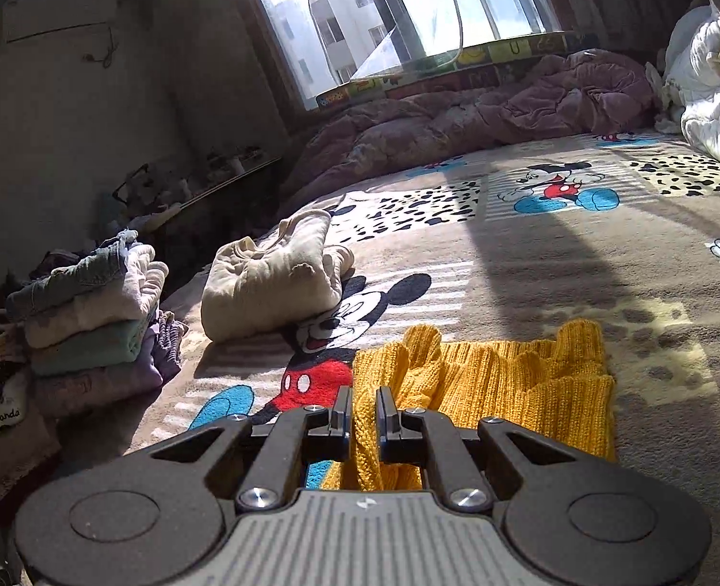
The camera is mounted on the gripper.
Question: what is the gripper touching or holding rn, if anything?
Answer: Its jaw tips are at a yellow ribbed knit garment and appear to be touching or pinching its left edge.

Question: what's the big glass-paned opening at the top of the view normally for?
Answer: It's a window, used to let in daylight and fresh air.

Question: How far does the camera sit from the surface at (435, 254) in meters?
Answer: 0.479 metres

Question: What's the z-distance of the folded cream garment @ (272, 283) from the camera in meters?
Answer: 0.430 metres

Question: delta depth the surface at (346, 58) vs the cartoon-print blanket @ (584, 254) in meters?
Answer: 1.126 metres

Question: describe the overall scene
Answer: A sunlit room with a bed or similar soft surface covered in a cartoon-print blanket, with rumpled bedding near the window. Several folded clothes are stacked on the left, and a cream folded garment sits on its own nearby. A dark two-jaw gripper is in the foreground.

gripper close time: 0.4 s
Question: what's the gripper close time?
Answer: The gripper close time is 0.4 s.

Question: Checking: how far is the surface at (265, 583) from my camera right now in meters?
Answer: 0.035 metres

